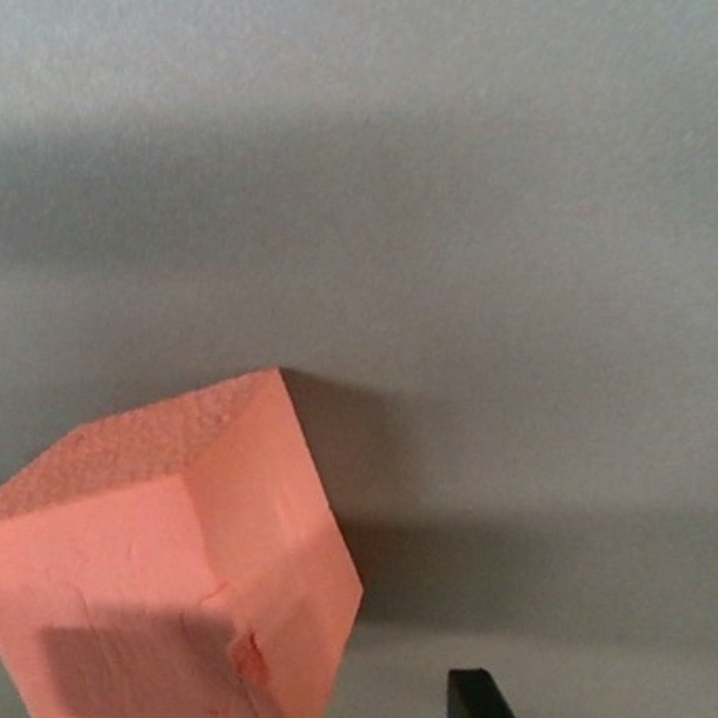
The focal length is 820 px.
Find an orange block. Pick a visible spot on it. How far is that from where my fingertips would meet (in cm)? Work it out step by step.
Where the fingertips would meet: pixel (212, 689), depth ≈ 16.4 cm
Orange block: pixel (161, 584), depth ≈ 14.2 cm
Ahead = object depth − fingertip depth = 14.2 − 16.4 = -2.2 cm
Right of the fingertips ≈ -0.8 cm
Down from the fingertips ≈ -2.6 cm
Straight-line distance = √(ahead² + right² + down²) = √((-2.2)² + (-0.8)² + (-2.6)²) = 3.5 cm
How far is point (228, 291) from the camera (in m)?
0.201
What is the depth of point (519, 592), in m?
0.208
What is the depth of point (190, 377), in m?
0.212
